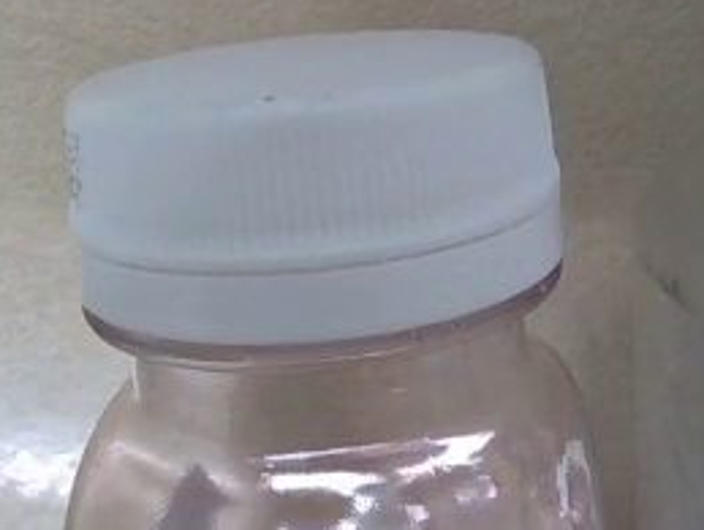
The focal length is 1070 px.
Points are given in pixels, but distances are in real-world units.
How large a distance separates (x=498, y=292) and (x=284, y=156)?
19 millimetres

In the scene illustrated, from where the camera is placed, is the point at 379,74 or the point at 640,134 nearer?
the point at 379,74

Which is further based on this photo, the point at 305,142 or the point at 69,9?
the point at 69,9

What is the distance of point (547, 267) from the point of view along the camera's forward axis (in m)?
0.082

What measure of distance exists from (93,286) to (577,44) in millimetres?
69

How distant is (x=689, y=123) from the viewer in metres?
0.128

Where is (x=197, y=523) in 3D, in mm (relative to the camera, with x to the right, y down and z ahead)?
(-11, 19, 77)

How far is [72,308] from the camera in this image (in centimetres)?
13.5

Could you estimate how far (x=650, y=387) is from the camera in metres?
0.135

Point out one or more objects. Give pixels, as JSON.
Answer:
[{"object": "clear white-capped bottle", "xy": [316, 444]}]

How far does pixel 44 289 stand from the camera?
0.134 meters

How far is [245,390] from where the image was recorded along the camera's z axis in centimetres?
7.6

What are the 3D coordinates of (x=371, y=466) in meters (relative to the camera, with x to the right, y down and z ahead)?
(0.001, 0.014, 0.075)

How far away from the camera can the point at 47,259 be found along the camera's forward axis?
13.3 cm

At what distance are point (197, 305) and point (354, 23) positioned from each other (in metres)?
0.060

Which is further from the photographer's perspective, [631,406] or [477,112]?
[631,406]

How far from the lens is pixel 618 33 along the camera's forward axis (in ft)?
0.407

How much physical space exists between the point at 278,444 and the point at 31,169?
6.8 centimetres
